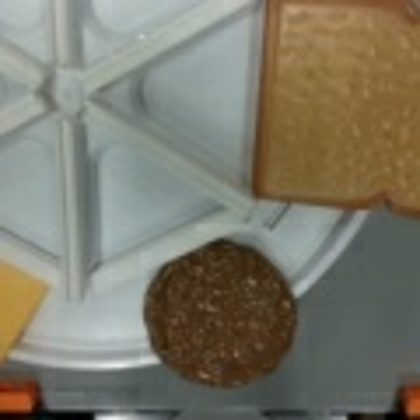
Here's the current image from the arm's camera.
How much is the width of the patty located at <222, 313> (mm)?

72 millimeters

